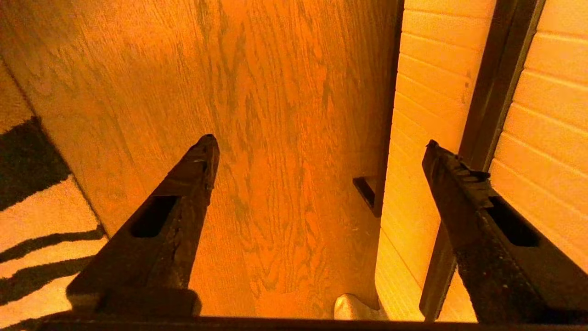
**Question:** which one is more distant the spot at <482, 189> or the spot at <515, 255>
**Answer:** The spot at <482, 189>

**Question:** What is the depth value of the spot at <516, 276>?
**Answer:** 6.9 cm

**Question:** depth from camera for the spot at <491, 296>
**Answer:** 7.8 cm

